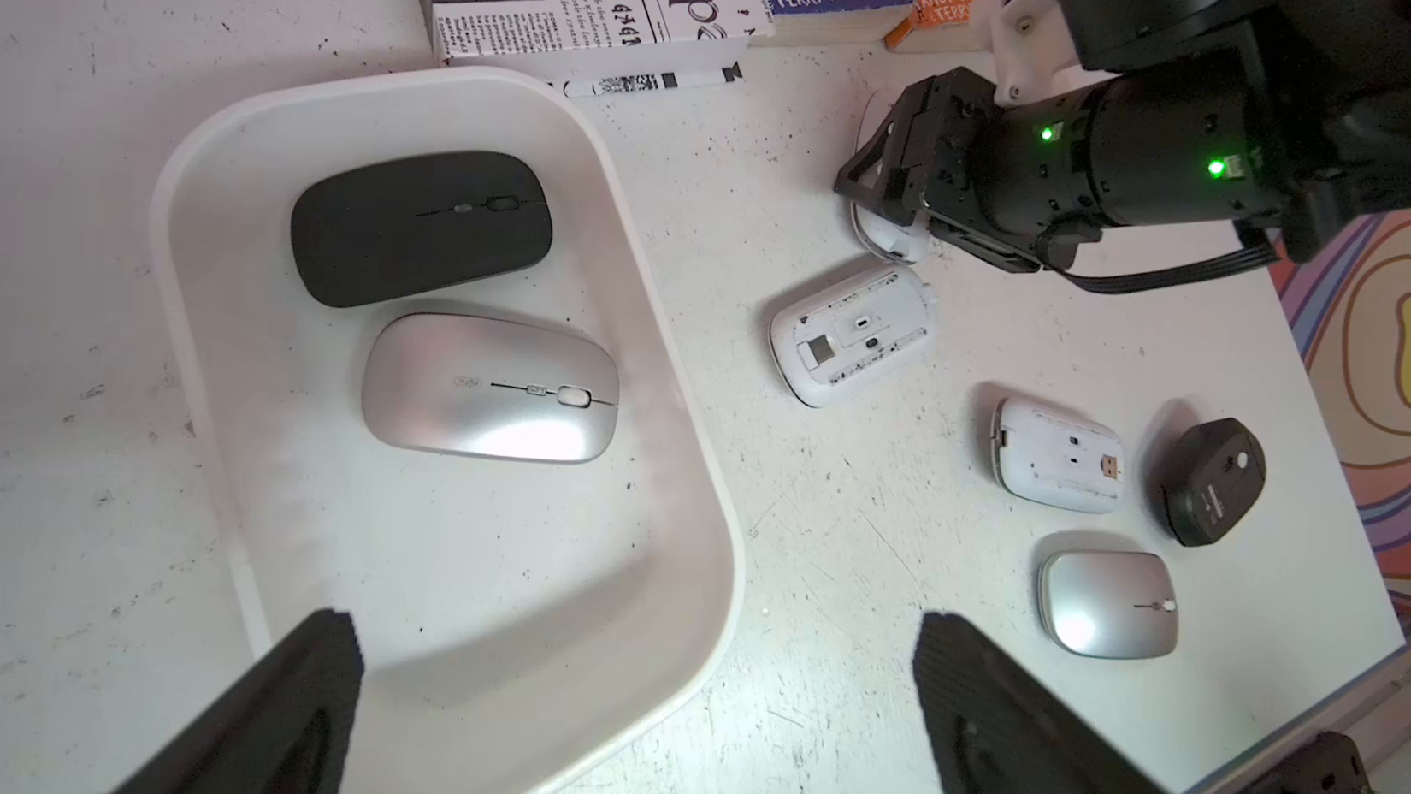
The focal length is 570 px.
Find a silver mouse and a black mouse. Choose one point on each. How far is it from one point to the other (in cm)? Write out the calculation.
Silver mouse: at (473, 386), depth ≈ 24.5 cm
Black mouse: at (410, 226), depth ≈ 25.5 cm
Gap across the image ≈ 7.3 cm
Depth gap = 25.5 - 24.5 = 1.0 cm
Total distance = √(gap across the image² + depth gap²) = √(7.3² + 1.0²) = 7.4 cm
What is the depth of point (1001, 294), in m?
0.397
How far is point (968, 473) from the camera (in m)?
0.355
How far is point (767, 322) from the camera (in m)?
0.331
